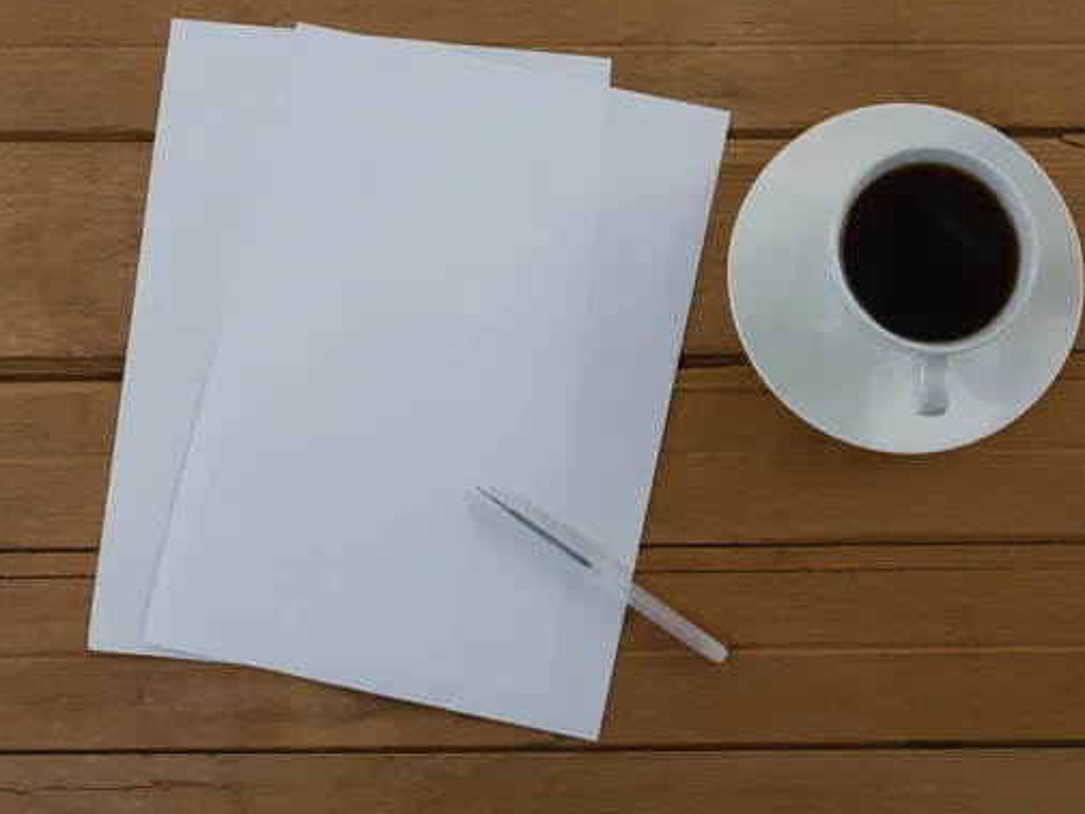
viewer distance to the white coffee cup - 81.8 cm.
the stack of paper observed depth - 90.3 cm.
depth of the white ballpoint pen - 89.6 cm.
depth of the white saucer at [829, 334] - 86.5 cm.
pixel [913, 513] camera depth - 90.2 cm.
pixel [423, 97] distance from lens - 91.3 cm.
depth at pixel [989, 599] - 90.0 cm.
